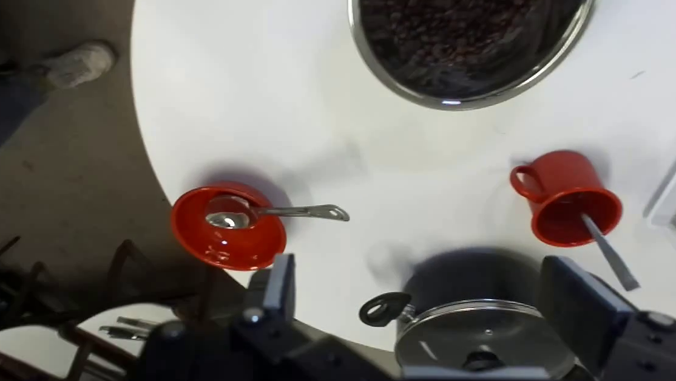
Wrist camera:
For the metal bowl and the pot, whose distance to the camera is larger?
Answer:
pot
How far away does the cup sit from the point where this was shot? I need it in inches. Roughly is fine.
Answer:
19
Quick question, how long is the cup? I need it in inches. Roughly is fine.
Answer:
5
